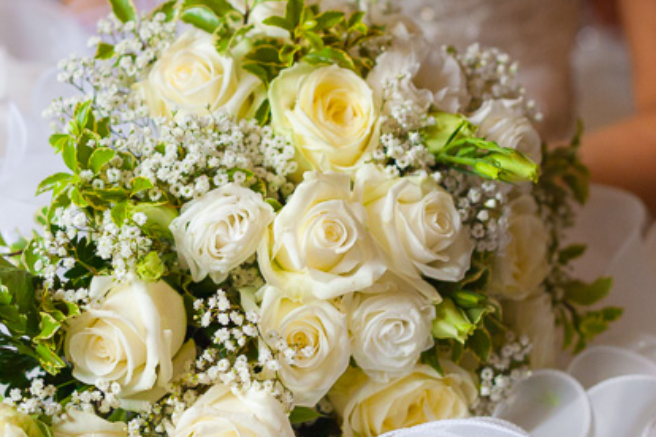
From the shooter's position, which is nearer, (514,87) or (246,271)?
(246,271)

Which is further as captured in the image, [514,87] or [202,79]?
[514,87]

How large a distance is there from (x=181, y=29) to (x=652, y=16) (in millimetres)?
649

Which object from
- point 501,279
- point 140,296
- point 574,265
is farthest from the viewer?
point 574,265

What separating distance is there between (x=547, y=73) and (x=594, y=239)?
0.37 metres

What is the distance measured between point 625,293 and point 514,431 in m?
0.31

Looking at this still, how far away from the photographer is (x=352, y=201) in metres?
0.61

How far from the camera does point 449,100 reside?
2.23 feet

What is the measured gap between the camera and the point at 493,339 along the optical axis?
2.25ft

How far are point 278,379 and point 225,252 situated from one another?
0.08 metres

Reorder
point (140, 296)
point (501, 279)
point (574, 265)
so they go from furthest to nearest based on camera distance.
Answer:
point (574, 265) > point (501, 279) > point (140, 296)

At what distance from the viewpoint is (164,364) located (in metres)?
0.58

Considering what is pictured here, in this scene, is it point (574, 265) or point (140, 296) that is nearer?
point (140, 296)

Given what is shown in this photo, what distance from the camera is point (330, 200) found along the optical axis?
1.94 feet

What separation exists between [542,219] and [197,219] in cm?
28

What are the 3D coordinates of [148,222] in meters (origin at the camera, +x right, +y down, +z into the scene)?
(-0.10, 0.00, 0.60)

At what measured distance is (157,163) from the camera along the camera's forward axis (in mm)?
608

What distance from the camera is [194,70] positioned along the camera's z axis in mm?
637

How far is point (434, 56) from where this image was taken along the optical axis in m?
0.70

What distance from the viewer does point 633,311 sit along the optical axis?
90 centimetres

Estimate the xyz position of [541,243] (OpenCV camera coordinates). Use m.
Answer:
(0.14, 0.02, 0.71)

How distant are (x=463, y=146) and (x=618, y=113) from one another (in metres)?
1.00

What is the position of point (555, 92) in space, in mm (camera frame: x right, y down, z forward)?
(274, -153, 1291)
